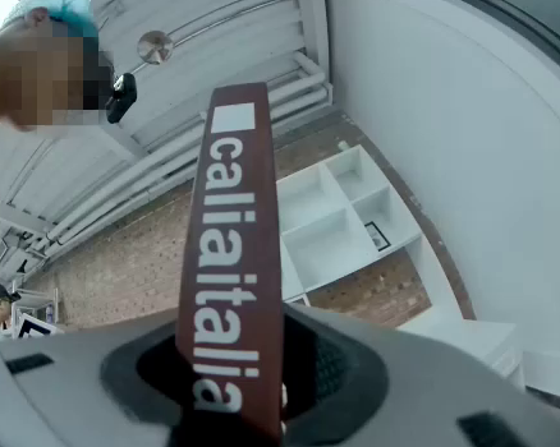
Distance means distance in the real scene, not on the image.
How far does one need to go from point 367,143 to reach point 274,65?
3.363ft

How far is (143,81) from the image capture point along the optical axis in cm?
98.5

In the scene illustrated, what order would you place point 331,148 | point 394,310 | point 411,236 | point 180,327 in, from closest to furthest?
point 180,327
point 411,236
point 394,310
point 331,148

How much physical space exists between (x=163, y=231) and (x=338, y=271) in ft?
4.65

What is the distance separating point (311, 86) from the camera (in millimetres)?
1253

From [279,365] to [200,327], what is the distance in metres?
0.03

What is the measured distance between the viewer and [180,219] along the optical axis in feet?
4.93

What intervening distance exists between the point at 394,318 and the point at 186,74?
2234 millimetres

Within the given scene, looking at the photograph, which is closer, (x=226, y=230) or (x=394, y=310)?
(x=226, y=230)

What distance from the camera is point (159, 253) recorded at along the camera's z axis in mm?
1428

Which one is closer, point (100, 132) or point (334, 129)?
point (100, 132)

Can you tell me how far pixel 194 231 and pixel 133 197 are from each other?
1.91 meters

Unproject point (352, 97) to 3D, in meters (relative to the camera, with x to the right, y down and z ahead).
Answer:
(0.631, -1.012, 1.403)

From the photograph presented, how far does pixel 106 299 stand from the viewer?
134.6 cm

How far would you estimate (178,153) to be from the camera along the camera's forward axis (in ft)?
4.52

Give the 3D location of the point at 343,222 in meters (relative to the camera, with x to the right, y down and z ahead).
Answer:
(0.387, -0.002, 1.190)

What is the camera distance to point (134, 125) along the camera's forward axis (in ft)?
4.04

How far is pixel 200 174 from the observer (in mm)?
85

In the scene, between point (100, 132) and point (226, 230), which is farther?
point (100, 132)

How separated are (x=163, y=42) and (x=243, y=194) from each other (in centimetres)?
115.7

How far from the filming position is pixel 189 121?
1.46 meters

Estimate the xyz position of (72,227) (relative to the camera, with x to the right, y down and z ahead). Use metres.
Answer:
(-2.180, 0.096, 1.345)

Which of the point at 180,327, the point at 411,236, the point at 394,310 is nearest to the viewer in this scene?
the point at 180,327
